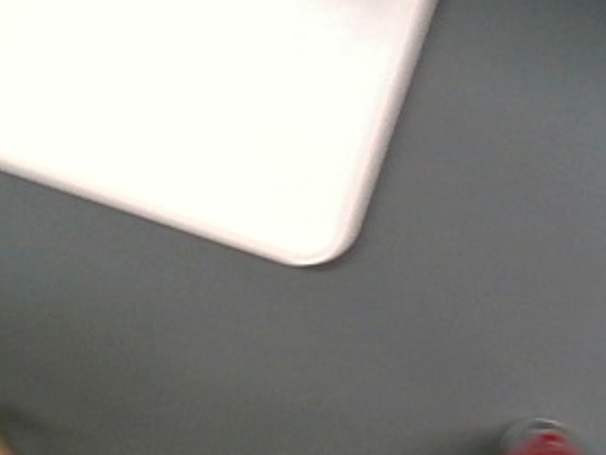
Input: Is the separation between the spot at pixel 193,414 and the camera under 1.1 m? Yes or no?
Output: yes
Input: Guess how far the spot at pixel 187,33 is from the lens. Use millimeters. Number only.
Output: 581
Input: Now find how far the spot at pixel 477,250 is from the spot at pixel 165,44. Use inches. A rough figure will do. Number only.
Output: 10
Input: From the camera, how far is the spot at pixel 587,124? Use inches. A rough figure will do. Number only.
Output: 22
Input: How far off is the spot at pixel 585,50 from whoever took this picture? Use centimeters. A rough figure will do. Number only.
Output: 55
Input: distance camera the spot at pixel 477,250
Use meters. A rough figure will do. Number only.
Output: 0.56
